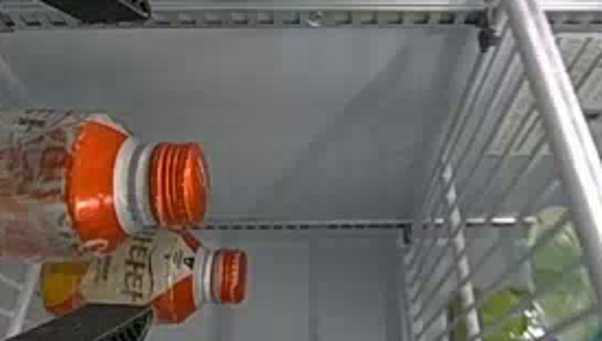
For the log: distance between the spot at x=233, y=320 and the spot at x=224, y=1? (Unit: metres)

Around 0.334 metres

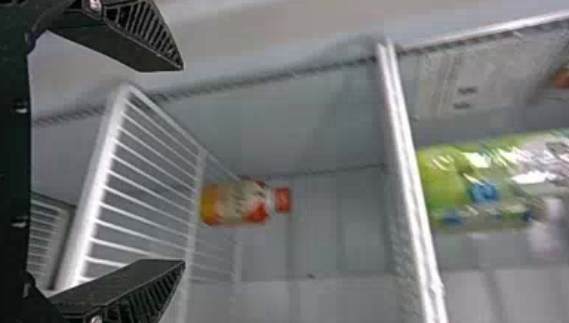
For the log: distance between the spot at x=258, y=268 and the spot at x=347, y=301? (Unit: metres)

Around 0.170 metres

